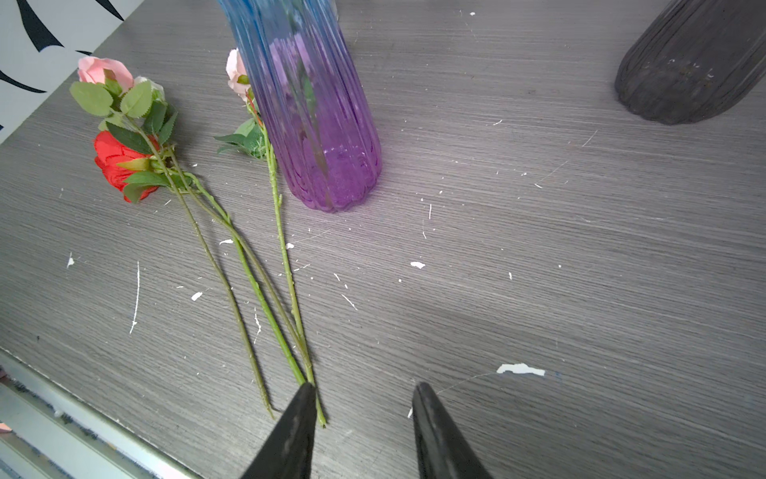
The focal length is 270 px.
- If the blue-to-purple ribbed vase slid into the red rose seen at 113,152, which way would the red rose seen at 113,152 get knocked from the camera's view, left or right?
= left
- If the blue-to-purple ribbed vase were exchanged with the red rose seen at 113,152, would the blue-to-purple ribbed vase have to travel leftward in the camera's view?
= yes
- Would the blue-to-purple ribbed vase need a longer hook than the red rose seen at 113,152 to pull it in to the camera?
= no
